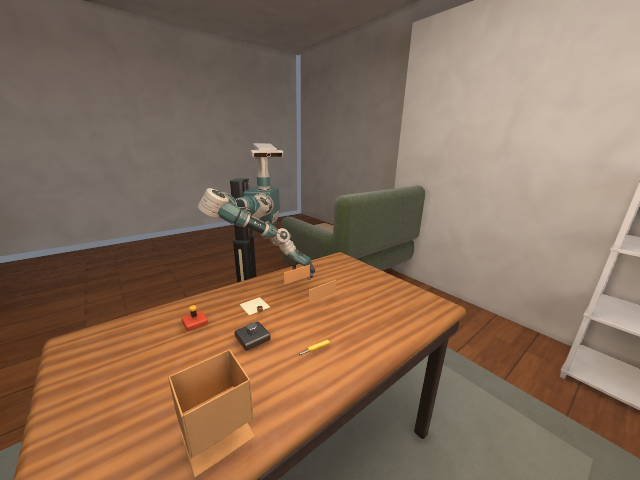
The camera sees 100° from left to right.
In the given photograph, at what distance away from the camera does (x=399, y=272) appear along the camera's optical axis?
337.6 centimetres

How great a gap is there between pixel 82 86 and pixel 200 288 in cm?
332.5

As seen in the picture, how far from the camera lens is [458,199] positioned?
2639 millimetres

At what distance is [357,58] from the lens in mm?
4138

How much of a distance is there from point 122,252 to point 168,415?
3.944 meters

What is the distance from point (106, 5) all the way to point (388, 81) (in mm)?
3907

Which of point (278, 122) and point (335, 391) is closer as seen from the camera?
point (335, 391)

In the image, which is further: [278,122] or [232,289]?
[278,122]

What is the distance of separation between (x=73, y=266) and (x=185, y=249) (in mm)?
1268

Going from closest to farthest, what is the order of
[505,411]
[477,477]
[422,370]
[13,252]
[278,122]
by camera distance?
[477,477] → [505,411] → [422,370] → [13,252] → [278,122]

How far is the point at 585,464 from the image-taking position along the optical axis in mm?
1340

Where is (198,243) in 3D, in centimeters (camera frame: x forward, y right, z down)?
(421.4, -190.3, 5.5)

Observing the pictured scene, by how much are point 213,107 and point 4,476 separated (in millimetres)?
4892

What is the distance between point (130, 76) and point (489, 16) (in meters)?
4.531

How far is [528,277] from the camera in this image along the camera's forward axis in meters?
2.309

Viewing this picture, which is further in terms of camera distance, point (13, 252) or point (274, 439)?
point (13, 252)

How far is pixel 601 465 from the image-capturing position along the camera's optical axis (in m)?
1.341

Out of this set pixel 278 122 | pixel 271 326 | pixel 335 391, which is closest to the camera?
pixel 335 391

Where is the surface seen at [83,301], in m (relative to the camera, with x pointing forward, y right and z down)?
(2.643, -2.323, 0.604)

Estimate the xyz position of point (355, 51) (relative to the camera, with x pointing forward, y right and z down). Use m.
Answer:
(4.142, 0.546, -2.901)

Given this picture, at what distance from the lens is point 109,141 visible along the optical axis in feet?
13.060

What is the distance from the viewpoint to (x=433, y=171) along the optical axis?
278.0 cm

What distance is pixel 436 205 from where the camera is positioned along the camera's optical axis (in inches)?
111.28
